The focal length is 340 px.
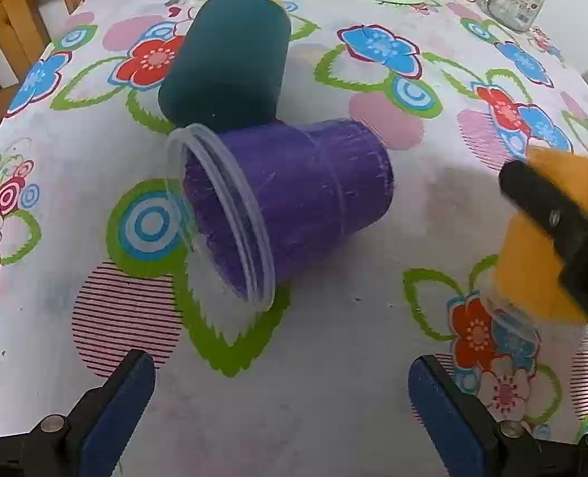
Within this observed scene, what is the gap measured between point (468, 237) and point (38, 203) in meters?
0.260

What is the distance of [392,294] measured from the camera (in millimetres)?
164

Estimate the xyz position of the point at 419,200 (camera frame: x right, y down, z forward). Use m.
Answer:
(0.074, -0.023, 0.191)

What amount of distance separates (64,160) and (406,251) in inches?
8.44

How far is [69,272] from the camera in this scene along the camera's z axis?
150mm

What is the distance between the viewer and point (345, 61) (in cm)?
24.3

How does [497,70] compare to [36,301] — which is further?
[497,70]

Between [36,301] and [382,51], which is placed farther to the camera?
[382,51]

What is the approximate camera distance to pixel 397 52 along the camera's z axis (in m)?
0.261

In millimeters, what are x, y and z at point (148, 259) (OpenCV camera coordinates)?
(-72, 10, 158)

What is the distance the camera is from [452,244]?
0.181 m

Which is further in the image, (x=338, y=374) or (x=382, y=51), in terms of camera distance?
(x=382, y=51)

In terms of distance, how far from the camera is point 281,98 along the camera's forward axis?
0.705ft

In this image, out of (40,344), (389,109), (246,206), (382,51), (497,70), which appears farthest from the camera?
(497,70)

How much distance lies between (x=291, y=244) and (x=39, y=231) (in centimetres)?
15.3

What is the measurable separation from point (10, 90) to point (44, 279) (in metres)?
0.625

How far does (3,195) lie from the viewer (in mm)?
162

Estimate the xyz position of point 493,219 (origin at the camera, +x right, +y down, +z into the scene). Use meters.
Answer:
(0.129, -0.014, 0.193)

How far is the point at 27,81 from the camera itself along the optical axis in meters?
0.214

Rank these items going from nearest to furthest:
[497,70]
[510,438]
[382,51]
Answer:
[510,438] → [382,51] → [497,70]

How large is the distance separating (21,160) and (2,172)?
0.018m

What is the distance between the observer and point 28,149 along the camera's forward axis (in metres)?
0.181

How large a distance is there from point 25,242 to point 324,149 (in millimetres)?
172
